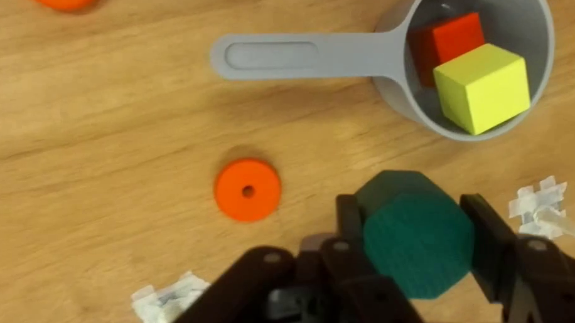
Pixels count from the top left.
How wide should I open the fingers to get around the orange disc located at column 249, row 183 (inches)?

Around 1.4 inches.

